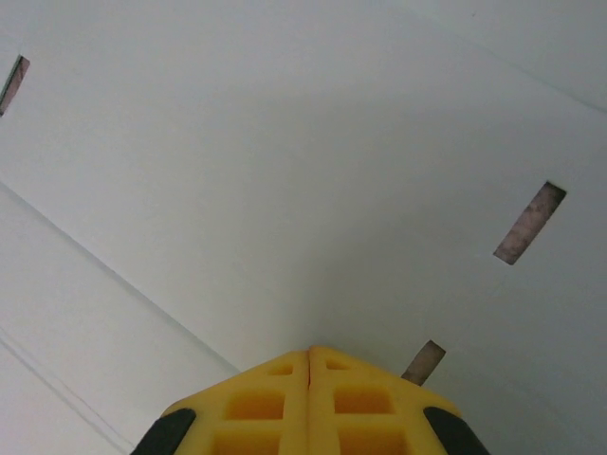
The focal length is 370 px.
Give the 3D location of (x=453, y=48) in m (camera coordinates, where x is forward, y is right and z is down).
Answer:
(0.088, 0.036, -0.043)

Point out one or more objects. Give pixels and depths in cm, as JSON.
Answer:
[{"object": "card", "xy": [285, 171], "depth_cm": 9.8}]

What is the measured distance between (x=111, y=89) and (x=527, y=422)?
0.466ft

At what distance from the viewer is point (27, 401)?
117 mm

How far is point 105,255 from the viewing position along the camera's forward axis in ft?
0.36

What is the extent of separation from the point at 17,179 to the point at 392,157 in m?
0.12

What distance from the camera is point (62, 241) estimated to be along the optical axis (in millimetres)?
111

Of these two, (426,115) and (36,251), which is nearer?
(426,115)

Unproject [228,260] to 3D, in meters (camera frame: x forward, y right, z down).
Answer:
(0.101, -0.021, 0.009)

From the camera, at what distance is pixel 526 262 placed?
8.6cm

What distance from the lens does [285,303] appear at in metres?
0.10

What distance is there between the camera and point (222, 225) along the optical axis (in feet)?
0.33

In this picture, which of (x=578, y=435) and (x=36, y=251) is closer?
(x=578, y=435)

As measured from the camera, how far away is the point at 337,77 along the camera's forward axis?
0.09m

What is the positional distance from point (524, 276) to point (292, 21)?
86mm

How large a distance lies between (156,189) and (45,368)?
6.7 centimetres

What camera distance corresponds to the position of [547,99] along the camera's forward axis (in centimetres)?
8.4
